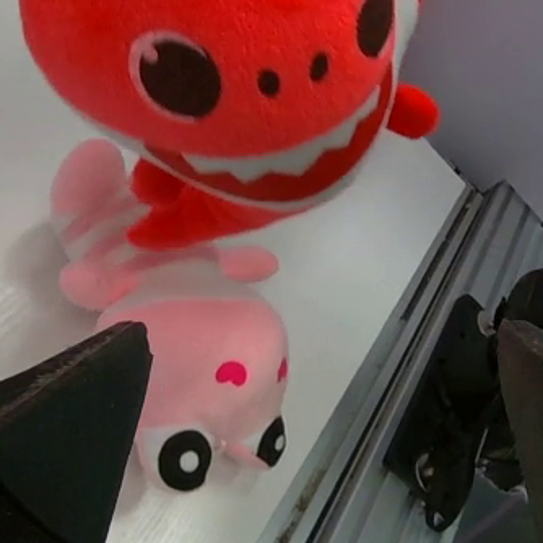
Left or right: which lateral move takes the gripper away from the pink toy located at (215, 334)? Answer in JSON.

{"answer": "right"}

Which is it for the pink toy located at (215, 334) to reach the red monster located at (225, 30): farther from the camera, or closer to it? Answer in JSON.

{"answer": "closer"}

For reaching the pink toy located at (215, 334), does the red monster located at (225, 30) go up or down in the picture? Answer in JSON.

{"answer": "down"}

